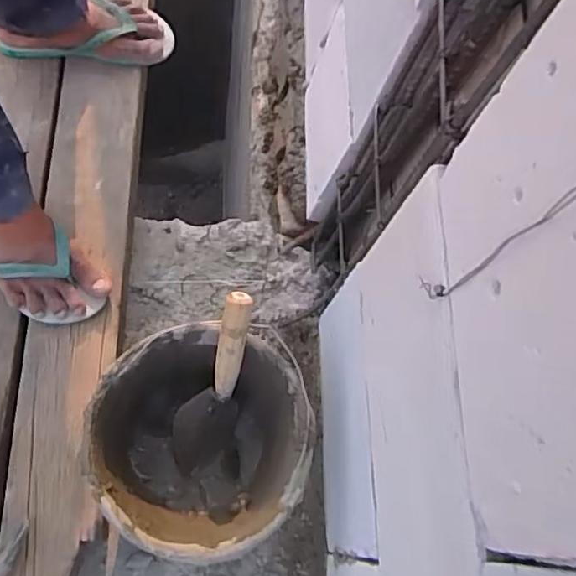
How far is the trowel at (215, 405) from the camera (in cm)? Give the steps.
Edges: (230, 292), (208, 464)
True span ≈ 20.6 cm
Span in the image = √((230 - 208)² + (464 - 292)²) = 173 px
Focal length ≈ 600 px
Depth = focal length · true span / span in the image = 600 · 20.6 / 173 = 71.4 cm
